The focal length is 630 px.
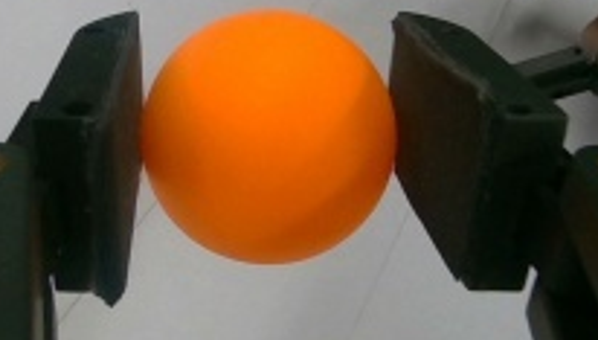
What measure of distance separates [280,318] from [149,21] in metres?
0.162

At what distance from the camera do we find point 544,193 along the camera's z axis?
0.086m

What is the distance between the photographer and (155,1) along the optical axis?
0.320 meters

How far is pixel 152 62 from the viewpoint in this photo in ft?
0.973

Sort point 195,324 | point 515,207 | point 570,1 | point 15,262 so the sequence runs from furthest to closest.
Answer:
point 570,1 → point 195,324 → point 515,207 → point 15,262

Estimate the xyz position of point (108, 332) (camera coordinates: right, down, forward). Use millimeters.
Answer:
(-68, 58, 224)

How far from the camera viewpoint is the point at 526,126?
0.082 meters

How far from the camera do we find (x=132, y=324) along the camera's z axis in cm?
22.8

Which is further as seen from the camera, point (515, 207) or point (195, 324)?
point (195, 324)

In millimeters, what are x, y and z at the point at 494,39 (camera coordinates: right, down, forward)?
(110, -75, 369)

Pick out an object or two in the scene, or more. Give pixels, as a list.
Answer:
- ball (271, 132)

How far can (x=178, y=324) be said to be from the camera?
232 millimetres

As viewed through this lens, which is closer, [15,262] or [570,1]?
[15,262]

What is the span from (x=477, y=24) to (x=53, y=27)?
0.778 feet

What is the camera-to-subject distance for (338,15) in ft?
1.142

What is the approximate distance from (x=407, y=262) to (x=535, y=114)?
0.643 feet

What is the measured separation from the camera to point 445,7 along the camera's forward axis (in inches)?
14.79
